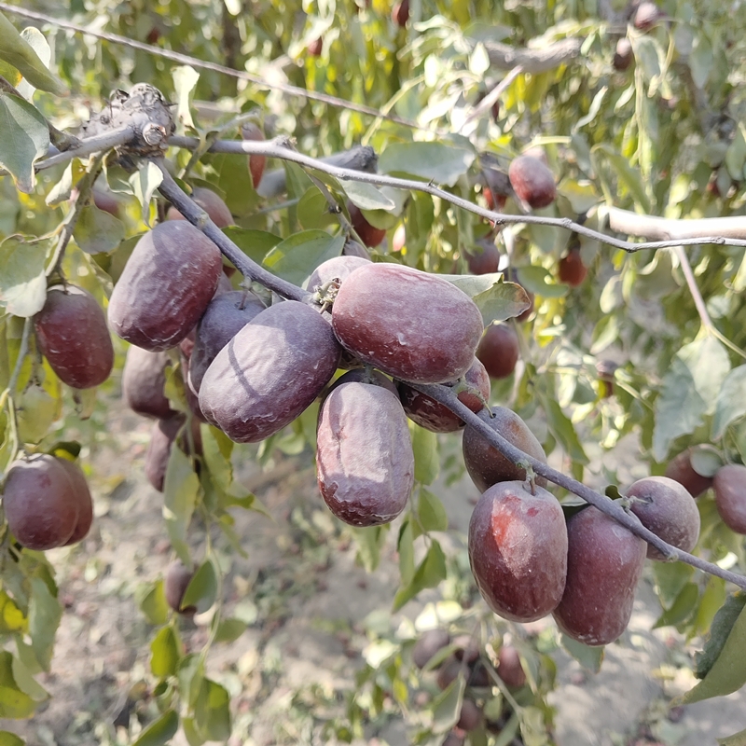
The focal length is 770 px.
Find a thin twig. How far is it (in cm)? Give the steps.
Location: (222, 239)
Endpoints: (155, 162), (304, 302)
Size in pixels = sqrt((304 - 155)^2 + (302 - 162)^2) = 204 px
Real size: about 6.2 cm
Distance from the camera = focal length * real size / size in pixels = 770 * 6.2 / 204 = 23.4 cm
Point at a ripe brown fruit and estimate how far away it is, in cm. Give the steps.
Location: (407, 323)
Endpoints: (338, 295), (474, 349)
Size in pixels = sqrt((474 - 338)^2 + (349 - 295)^2) = 146 px
Real size: about 3.9 cm
Distance from the camera = focal length * real size / size in pixels = 770 * 3.9 / 146 = 20.6 cm
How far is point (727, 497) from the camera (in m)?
0.316
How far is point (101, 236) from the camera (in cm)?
26.4
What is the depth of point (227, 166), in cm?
30.9
